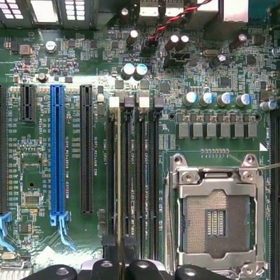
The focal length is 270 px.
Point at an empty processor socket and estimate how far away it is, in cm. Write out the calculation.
Location: (216, 221)
Endpoints: (171, 220), (264, 220)
Span in the image = 264 - 171 = 93 px
Actual span ≈ 7.1 cm
Depth = focal length × actual span / span in the image = 270 × 7.1 / 93 = 20.6 cm
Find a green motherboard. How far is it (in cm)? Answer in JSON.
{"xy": [35, 156], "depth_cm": 19.2}
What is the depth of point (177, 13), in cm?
18.3
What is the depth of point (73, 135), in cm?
19.4
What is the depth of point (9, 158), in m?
0.191
